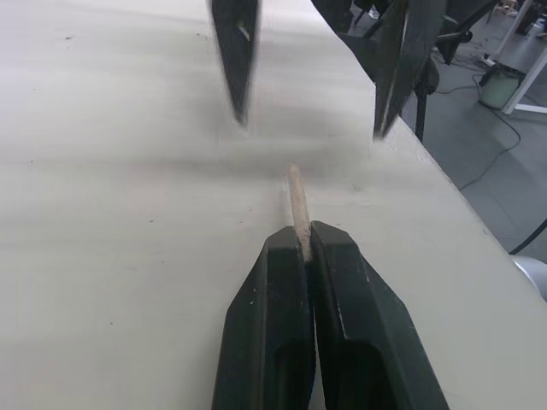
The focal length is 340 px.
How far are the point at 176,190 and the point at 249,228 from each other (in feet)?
0.103

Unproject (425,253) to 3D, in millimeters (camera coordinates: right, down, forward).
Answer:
(55, 18, 121)

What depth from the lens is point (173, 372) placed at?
0.267 feet

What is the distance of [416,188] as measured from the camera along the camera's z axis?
147mm

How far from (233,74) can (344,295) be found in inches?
3.25

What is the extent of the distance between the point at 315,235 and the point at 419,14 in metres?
0.078

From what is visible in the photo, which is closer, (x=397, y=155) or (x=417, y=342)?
(x=417, y=342)

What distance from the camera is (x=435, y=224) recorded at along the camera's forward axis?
0.435 feet

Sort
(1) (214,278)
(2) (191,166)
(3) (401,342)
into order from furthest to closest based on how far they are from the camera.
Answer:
(2) (191,166) > (1) (214,278) > (3) (401,342)

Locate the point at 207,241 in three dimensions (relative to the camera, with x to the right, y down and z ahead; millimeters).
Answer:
(-22, 12, 109)

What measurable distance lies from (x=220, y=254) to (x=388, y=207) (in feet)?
0.231

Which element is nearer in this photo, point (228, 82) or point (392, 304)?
point (392, 304)

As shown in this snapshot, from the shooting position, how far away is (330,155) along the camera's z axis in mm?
153

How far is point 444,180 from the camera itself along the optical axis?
15.5 centimetres

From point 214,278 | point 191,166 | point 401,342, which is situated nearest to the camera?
point 401,342

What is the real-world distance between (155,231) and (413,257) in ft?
0.291

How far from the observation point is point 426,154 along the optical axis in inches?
6.65

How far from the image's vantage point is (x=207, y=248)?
0.107 m

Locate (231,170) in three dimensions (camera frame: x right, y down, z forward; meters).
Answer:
(-0.017, -0.013, 0.135)

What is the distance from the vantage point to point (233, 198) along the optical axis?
124 mm

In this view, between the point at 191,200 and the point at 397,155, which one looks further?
the point at 397,155

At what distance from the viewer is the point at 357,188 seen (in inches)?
5.49
